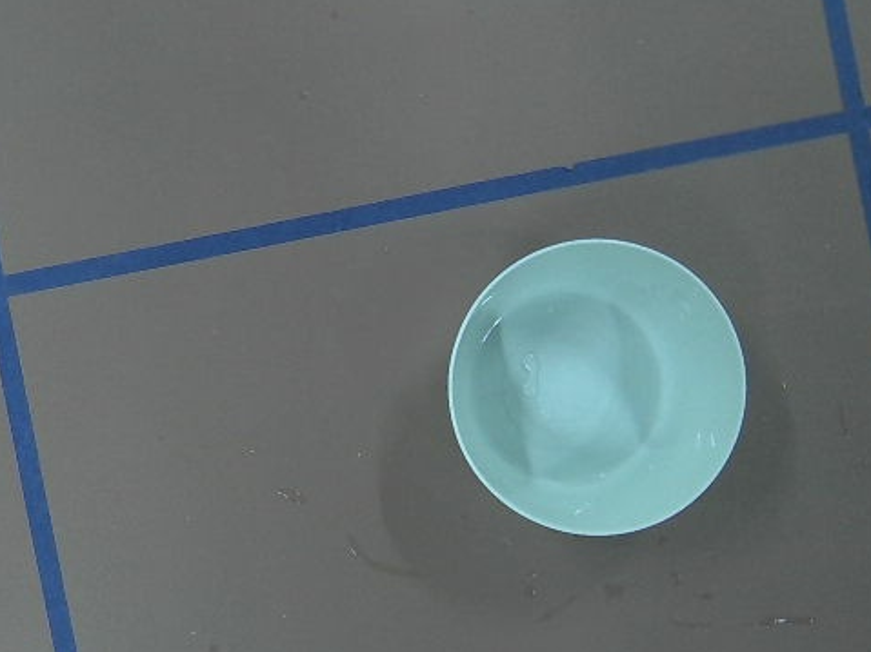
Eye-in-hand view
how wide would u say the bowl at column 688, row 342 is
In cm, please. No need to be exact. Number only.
12
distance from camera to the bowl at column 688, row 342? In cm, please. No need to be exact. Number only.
37
